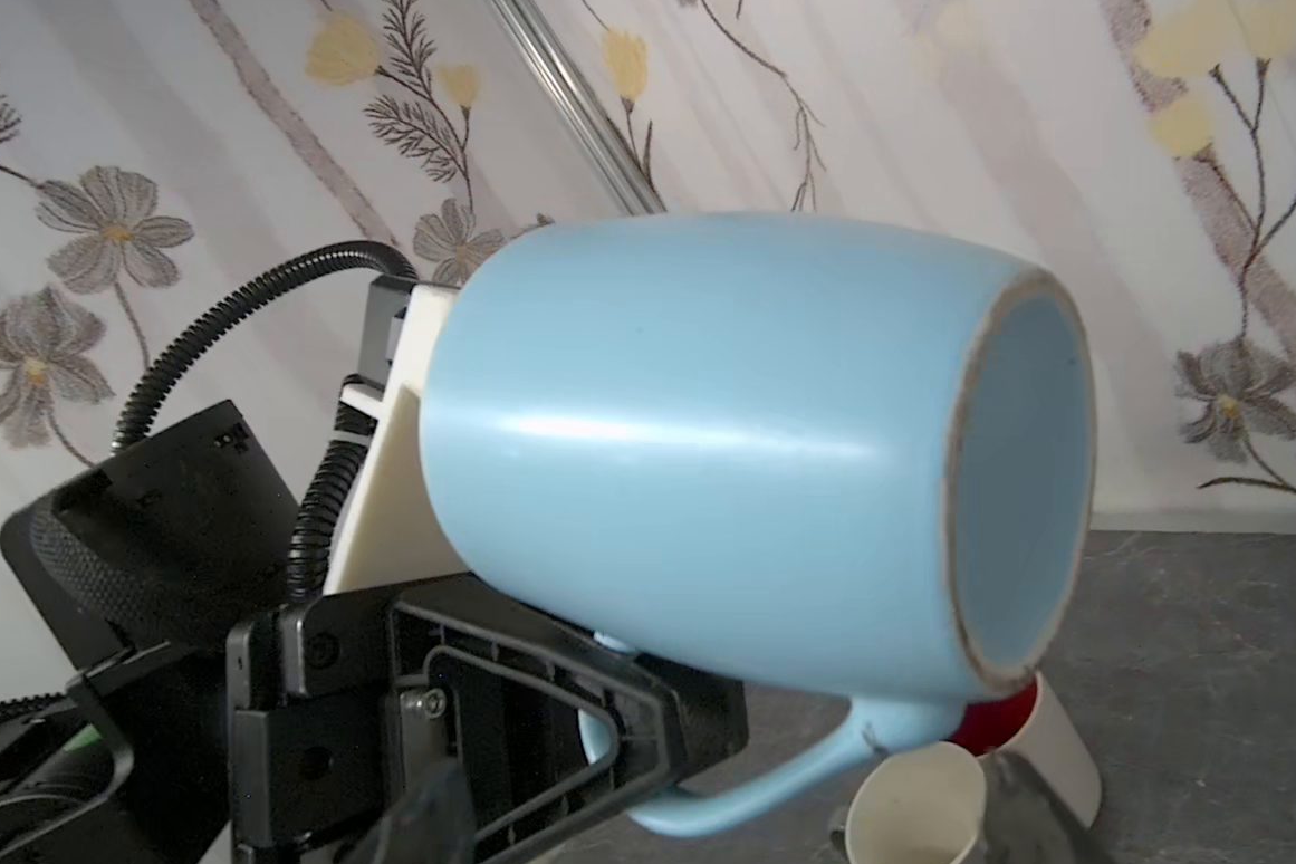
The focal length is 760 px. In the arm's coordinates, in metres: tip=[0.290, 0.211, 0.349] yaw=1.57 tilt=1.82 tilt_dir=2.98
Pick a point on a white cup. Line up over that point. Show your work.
White cup: at (913, 831)
Spot straight below the gripper: below the picture
Gap right in the picture ≈ -0.041 m
Gap up in the picture ≈ 0.280 m
Picture right, in the arm's axes = (cos(yaw), sin(yaw)) = (cos(1.57), sin(1.57)) = (0.001, 1.000)
Picture up, in the arm's axes = (-sin(yaw), cos(yaw)) = (-1.000, 0.001)
Move = gap right * picture right + gap up * picture up = -0.041 * (0.001, 1.000) + 0.280 * (-1.000, 0.001) = (-0.280, -0.041) m
Target = tip + move = (0.290, 0.211) + (-0.280, -0.041) = (0.010, 0.170) m
Length of the move = sqrt((-0.280)^2 + (-0.041)^2) = 0.283 m
Already lined up (within 0.02 m)? 0.283 >= 0.02, so no
